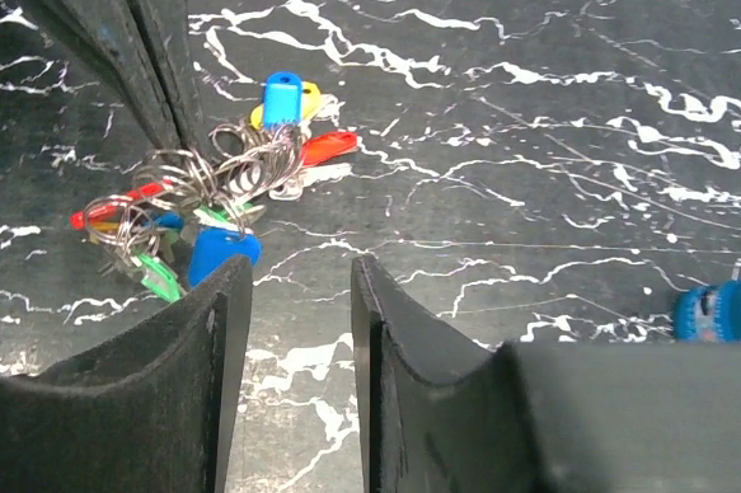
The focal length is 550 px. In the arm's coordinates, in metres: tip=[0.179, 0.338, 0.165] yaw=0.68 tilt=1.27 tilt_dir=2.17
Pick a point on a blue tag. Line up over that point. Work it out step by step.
Blue tag: pixel (226, 239)
Going straight down, the gripper lands at: (230, 342)
Error right in the image: about -0.016 m
Error up in the image: about 0.018 m
Image right, in the arm's axes = (cos(yaw), sin(yaw)) = (cos(0.68), sin(0.68)) = (0.778, 0.629)
Image up, in the arm's axes = (-sin(yaw), cos(yaw)) = (-0.629, 0.778)
Move = error right * image right + error up * image up = -0.016 * (0.778, 0.629) + 0.018 * (-0.629, 0.778) = (-0.024, 0.004) m
Goal = tip + move = (0.179, 0.338) + (-0.024, 0.004) = (0.155, 0.342) m
Length of the move = sqrt((-0.024)^2 + 0.004^2) = 0.024 m
Lined up before the move (within 0.02 m)? 0.024 >= 0.02, so no
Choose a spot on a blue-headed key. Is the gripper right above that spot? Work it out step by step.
Blue-headed key: pixel (284, 90)
Going straight down, the gripper lands at: (230, 342)
Error right in the image: about 0.014 m
Error up in the image: about 0.120 m
Image right, in the arm's axes = (cos(yaw), sin(yaw)) = (cos(0.68), sin(0.68)) = (0.778, 0.629)
Image up, in the arm's axes = (-sin(yaw), cos(yaw)) = (-0.629, 0.778)
Move = error right * image right + error up * image up = 0.014 * (0.778, 0.629) + 0.120 * (-0.629, 0.778) = (-0.065, 0.102) m
Goal = tip + move = (0.179, 0.338) + (-0.065, 0.102) = (0.114, 0.440) m
Length of the move = sqrt((-0.065)^2 + 0.102^2) = 0.121 m
Lined up (within 0.02 m)? 0.121 >= 0.02, so no
